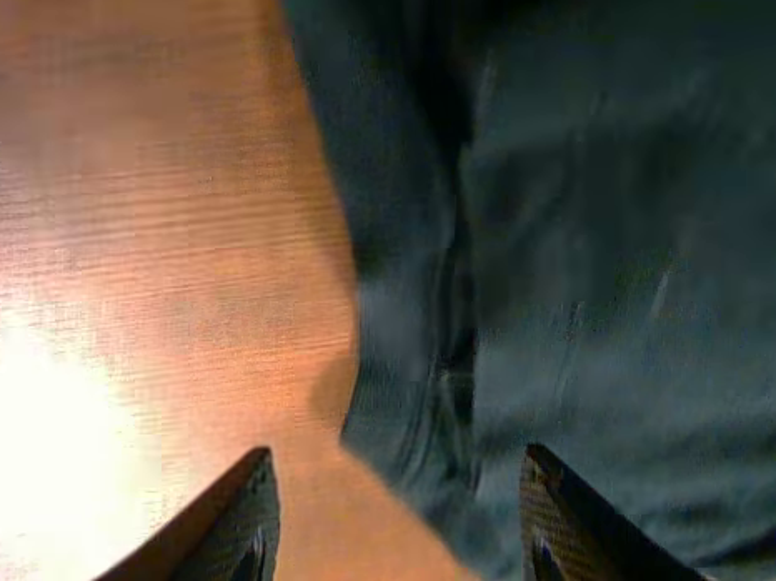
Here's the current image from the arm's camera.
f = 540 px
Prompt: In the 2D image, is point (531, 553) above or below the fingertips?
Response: Below.

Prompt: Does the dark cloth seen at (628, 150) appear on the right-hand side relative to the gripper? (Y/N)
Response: Y.

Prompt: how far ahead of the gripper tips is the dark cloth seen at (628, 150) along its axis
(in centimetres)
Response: 5.4

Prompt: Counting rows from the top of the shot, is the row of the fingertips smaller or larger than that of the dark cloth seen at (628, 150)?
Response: Larger.

